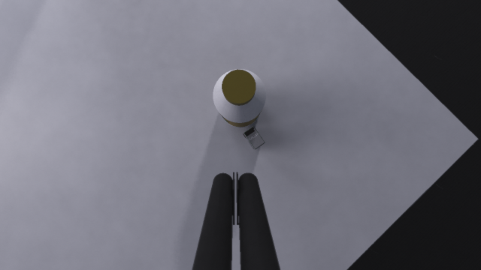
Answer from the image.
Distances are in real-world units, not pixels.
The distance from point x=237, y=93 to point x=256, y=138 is 3 inches.
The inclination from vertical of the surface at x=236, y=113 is 27 degrees.
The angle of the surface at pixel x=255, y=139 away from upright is 89 degrees.
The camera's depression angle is 88 degrees.
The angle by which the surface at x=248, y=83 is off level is 0 degrees.
